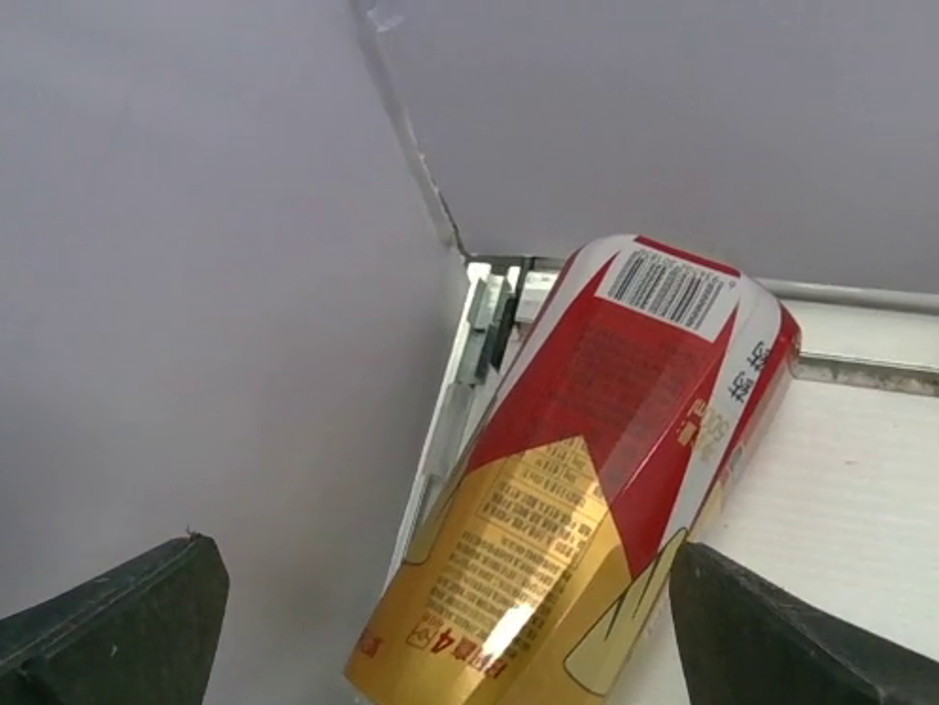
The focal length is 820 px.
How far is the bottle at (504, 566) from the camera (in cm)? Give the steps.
Physical span ≈ 6.0 cm
Endpoints: (424, 521), (635, 640)
Span in pixels = √((635 − 424)² + (640 − 521)²) = 242 px
Depth = focal length × physical span / span in pixels = 820 × 6.0 / 242 = 20.3 cm
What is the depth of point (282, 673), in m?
0.244
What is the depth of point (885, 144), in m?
0.207
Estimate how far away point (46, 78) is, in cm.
13.6
